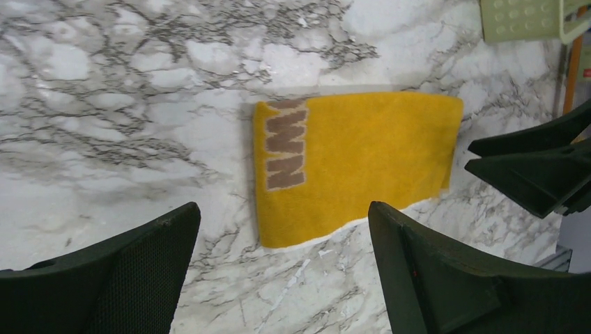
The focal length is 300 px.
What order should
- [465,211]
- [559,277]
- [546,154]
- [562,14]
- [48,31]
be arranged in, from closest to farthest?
[559,277] → [48,31] → [546,154] → [562,14] → [465,211]

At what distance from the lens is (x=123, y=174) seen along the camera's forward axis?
0.211 m

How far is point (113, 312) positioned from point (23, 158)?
0.538 ft

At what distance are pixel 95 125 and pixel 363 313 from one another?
346mm

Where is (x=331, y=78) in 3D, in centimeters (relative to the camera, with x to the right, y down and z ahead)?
(3.1, -8.6, 28.0)

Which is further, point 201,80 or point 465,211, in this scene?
point 465,211

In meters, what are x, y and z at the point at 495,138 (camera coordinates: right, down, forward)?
(0.223, -0.037, 0.339)

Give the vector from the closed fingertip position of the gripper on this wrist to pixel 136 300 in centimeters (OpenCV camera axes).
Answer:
(-4.1, 2.0, -6.0)

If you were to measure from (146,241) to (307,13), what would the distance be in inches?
9.07

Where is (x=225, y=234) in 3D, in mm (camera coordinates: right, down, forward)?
(-63, 55, 259)

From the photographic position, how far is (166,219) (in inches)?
4.54

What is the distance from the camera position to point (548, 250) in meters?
0.641

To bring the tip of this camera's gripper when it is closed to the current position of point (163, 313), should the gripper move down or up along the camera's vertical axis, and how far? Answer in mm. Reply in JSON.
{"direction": "down", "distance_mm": 32}

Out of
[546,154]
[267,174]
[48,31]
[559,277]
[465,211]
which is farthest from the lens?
[465,211]

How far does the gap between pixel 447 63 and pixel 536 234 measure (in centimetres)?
45.1

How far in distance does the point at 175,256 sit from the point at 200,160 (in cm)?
12.8

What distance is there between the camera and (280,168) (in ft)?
0.811

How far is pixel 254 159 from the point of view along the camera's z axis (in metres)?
0.258

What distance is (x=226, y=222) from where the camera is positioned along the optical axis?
10.10 inches

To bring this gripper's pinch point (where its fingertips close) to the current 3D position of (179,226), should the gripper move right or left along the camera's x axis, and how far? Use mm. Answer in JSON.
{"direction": "left", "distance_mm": 41}

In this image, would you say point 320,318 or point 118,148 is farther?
point 320,318

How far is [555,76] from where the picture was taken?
0.497 m

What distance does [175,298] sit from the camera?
0.118 metres

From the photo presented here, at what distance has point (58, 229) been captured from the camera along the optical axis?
0.198m

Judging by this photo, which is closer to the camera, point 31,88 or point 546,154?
point 31,88

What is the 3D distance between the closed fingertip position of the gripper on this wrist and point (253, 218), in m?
0.127

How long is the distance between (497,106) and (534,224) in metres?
0.298
